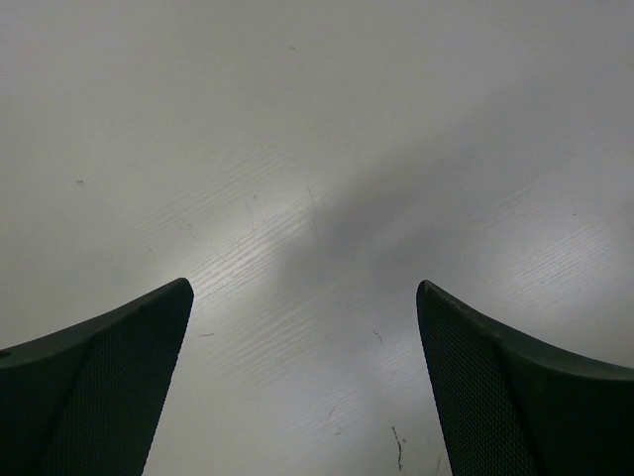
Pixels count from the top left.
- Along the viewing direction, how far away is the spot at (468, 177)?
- Approx. 32.8 cm.
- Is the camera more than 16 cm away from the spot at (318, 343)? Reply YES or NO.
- YES.
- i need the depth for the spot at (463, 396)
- Approx. 10.0 cm.
